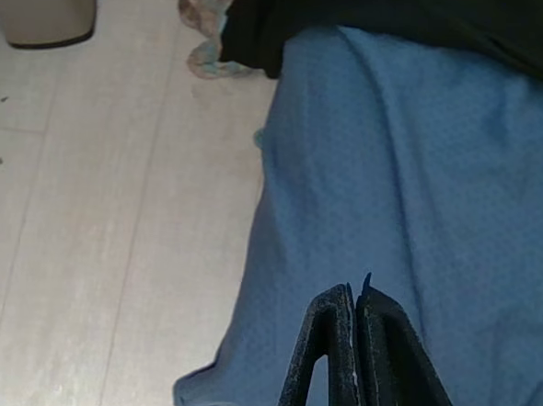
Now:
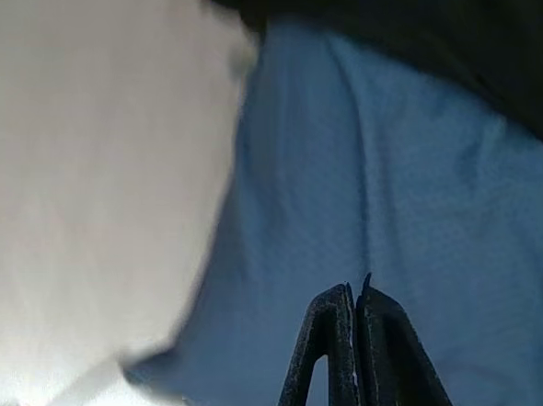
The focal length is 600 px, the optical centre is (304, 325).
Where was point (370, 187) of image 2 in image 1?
[399, 156]
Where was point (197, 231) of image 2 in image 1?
[236, 291]
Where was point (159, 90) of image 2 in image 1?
[191, 165]
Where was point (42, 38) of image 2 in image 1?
[82, 132]
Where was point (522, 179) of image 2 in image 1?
out of view
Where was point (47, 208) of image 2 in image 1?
[91, 284]
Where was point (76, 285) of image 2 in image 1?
[122, 355]
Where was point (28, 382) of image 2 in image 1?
out of view
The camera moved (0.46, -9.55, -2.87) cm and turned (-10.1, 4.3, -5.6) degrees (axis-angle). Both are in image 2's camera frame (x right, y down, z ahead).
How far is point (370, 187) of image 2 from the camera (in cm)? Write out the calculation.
Match in image 1: (399, 156)
Lens distortion: small
With the camera's turn undone = (399, 156) rotated by (10.1, -4.3, 5.6) degrees = (380, 46)
Disparity in y = 46 - 187 = -141 px
Pixels from centre = 46 - 325 = -279 px
Depth = (focal length × move down - pixels from centre × move ahead) / disparity = (600 × (-9.55) - (-279) × (-2.87)) / (-141) = (-5730 - 800.73) / (-141) = -6530.73 / (-141) = 46.3 cm
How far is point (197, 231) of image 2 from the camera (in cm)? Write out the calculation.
Match in image 1: (236, 291)
Lens distortion: small
With the camera's turn undone = (236, 291) rotated by (10.1, -4.3, 5.6) degrees = (196, 173)
Disparity in y = 173 - 231 = -58 px
Pixels from centre = 173 - 325 = -152 px
Depth = (focal length × move down - pixels from centre × move ahead) / disparity = (600 × (-9.55) - (-152) × (-2.87)) / (-58) = (-5730 - 436.24) / (-58) = -6166.24 / (-58) = 106.3 cm
